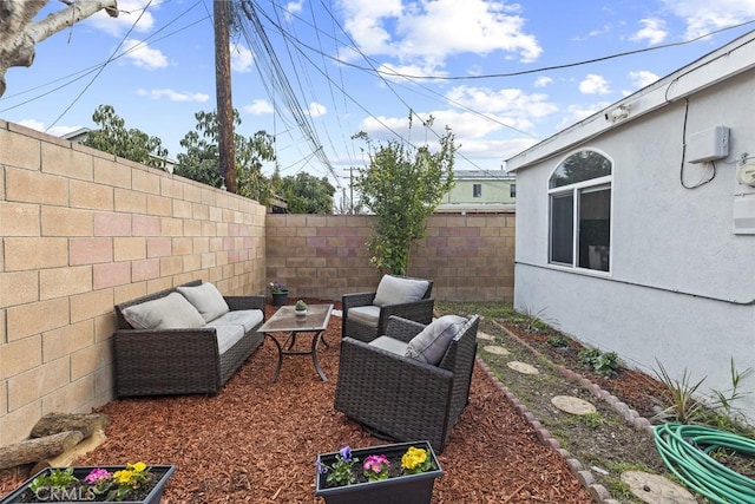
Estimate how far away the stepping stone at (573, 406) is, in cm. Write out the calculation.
Endpoints: (551, 400), (596, 411)
Real span ~ 37.9 cm
Span in pixels = sqrt((596 - 551)**2 + (411 - 400)**2) = 46 px
Focal length ~ 380 px
Depth = focal length * real span / span in pixels = 380 * 37.9 / 46 = 313.1 cm
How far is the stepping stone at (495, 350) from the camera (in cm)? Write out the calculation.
Endpoints: (483, 348), (510, 353)
Real span ~ 32.8 cm
Span in pixels = sqrt((510 - 483)**2 + (353 - 348)**2) = 27 px
Depth = focal length * real span / span in pixels = 380 * 32.8 / 27 = 461.6 cm
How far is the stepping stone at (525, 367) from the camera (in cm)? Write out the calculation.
Endpoints: (506, 363), (540, 373)
Real span ~ 35.7 cm
Span in pixels = sqrt((540 - 506)**2 + (373 - 363)**2) = 35 px
Depth = focal length * real span / span in pixels = 380 * 35.7 / 35 = 387.6 cm
